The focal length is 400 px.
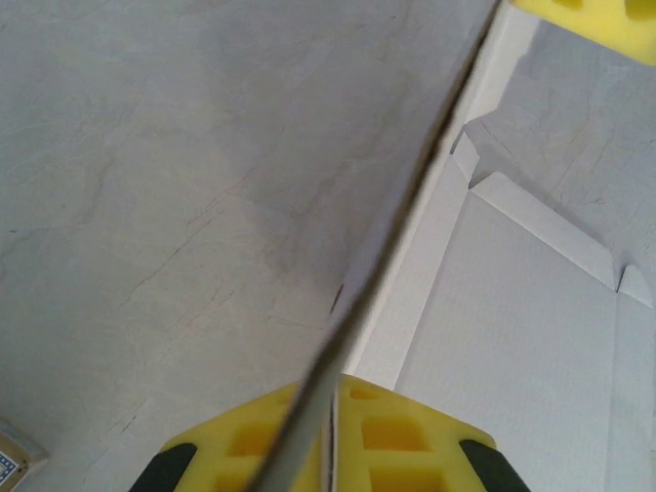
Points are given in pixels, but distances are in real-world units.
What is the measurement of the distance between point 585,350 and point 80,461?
0.29 meters

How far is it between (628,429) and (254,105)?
31.2 centimetres

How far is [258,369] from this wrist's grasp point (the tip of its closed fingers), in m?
0.12

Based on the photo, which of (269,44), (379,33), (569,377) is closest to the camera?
(569,377)

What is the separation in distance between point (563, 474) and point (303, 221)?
208mm

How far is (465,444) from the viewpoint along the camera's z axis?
0.205 feet

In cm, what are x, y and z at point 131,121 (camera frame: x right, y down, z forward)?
(-11.1, -7.3, 23.2)

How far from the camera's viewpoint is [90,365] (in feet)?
0.61

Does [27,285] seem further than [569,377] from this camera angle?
No

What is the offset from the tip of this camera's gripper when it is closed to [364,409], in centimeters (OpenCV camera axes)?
(0.7, -0.5, -1.9)

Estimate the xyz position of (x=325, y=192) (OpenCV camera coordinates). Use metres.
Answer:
(0.002, -0.034, 0.250)

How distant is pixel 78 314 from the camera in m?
0.19

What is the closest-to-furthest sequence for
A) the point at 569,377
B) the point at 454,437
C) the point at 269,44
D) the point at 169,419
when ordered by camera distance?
the point at 454,437 < the point at 169,419 < the point at 569,377 < the point at 269,44

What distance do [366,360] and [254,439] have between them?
0.15m

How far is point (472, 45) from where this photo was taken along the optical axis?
33.5 centimetres

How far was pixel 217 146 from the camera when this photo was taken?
9.51 inches

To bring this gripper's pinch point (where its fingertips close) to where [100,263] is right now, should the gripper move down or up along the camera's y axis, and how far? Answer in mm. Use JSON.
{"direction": "up", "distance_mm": 27}

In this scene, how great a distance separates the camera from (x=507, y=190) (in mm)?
289

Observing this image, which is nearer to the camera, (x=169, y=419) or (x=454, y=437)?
(x=454, y=437)

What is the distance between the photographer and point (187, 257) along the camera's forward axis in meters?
0.21

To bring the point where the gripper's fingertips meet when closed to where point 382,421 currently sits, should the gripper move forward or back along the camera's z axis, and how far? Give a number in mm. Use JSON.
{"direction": "back", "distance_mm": 22}

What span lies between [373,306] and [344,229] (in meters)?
0.05

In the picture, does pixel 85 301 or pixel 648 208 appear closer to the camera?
pixel 85 301

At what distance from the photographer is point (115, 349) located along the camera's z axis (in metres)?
0.19

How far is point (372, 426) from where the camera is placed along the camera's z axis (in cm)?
7.1

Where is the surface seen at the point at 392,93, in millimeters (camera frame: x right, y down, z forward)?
(51, -112, 292)

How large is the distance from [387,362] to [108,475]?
0.468ft
